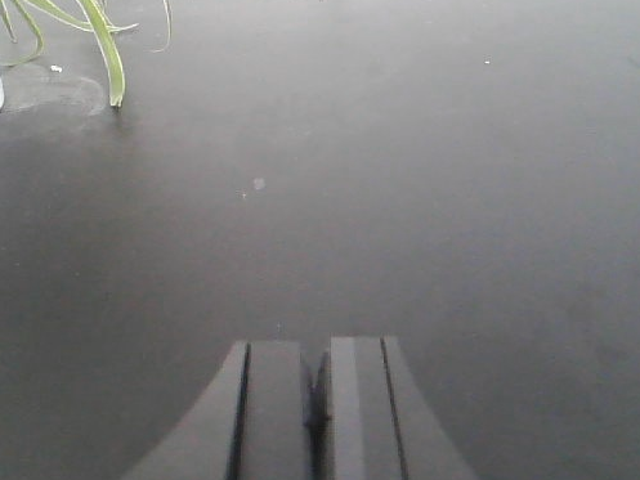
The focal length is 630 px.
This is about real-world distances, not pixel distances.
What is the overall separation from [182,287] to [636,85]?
0.41m

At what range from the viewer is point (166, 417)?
0.27m

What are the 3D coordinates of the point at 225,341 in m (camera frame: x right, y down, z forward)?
(-0.045, 0.049, 0.304)

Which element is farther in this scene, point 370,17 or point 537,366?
point 370,17

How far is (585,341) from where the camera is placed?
11.74 inches

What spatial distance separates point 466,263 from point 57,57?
46.6 cm

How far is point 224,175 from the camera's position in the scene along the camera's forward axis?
1.402 feet

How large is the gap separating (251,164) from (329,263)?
122mm

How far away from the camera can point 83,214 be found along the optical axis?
0.39 m

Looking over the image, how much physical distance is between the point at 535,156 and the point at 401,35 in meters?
0.25

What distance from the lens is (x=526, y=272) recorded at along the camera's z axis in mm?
340

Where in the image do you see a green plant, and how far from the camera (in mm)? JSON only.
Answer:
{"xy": [113, 67], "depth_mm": 530}

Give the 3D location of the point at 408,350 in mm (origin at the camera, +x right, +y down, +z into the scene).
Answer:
(42, 52, 297)

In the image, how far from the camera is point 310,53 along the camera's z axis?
598mm

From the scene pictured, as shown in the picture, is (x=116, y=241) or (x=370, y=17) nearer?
(x=116, y=241)

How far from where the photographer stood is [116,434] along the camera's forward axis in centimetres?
26.2

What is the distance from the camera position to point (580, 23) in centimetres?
64.5

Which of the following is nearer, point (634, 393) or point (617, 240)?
point (634, 393)
